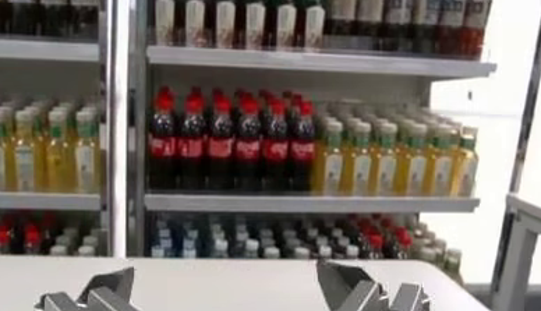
The camera sees pixel (158, 200) at a depth of 110 centimetres.
The camera's distance to pixel (69, 161) comes out to 108 centimetres.
From where the picture was taken, pixel (421, 87) is about 160 centimetres away.
The estimated depth of pixel (262, 163) from the camera is 119 centimetres.
Between pixel (179, 122) and pixel (222, 306), the nearer to the camera turns out to be pixel (222, 306).
In this image, the depth of pixel (158, 285) is roughly 53 centimetres.
Between pixel (69, 161) and pixel (262, 163), the distance is 49 centimetres.
